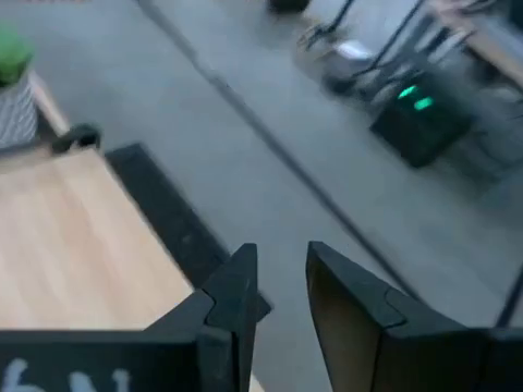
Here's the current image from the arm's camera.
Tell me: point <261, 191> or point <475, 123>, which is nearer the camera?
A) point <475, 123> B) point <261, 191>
B
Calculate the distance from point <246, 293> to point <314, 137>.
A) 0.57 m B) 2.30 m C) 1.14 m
B
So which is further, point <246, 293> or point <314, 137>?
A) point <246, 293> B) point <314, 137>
B
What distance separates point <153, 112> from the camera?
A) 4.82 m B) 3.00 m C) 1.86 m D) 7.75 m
C
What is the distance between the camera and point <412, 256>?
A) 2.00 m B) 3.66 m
A
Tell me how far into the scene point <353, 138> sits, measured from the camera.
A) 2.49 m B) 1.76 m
A
